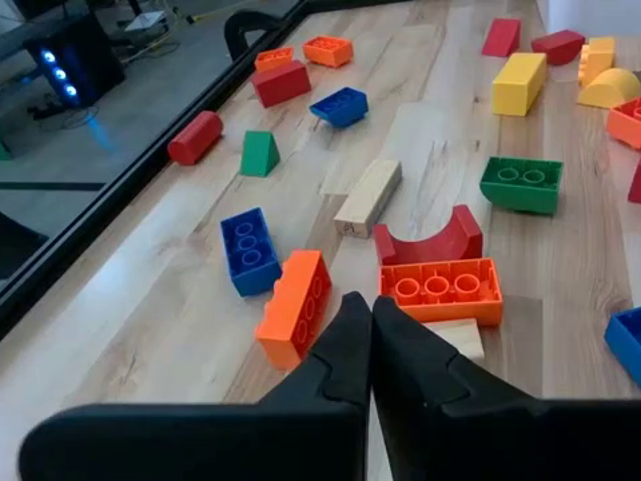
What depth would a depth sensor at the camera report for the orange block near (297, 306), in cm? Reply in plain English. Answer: The camera's distance to the orange block near (297, 306) comes out to 23.6 cm.
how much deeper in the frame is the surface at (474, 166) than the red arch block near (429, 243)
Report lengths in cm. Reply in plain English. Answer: The offset in depth of the surface at (474, 166) relative to the red arch block near (429, 243) is 5.9 cm.
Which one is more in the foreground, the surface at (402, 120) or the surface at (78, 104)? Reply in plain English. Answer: In the comparison between the surface at (402, 120) and the surface at (78, 104), the closer to the camera is the surface at (402, 120).
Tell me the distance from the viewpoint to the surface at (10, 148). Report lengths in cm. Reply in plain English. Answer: From the viewpoint of this photo, the surface at (10, 148) is 301.5 cm away.
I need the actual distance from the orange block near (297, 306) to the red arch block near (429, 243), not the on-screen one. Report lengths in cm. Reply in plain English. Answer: The distance of the orange block near (297, 306) from the red arch block near (429, 243) is about 9.9 cm.
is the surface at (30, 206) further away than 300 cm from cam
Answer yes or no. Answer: no
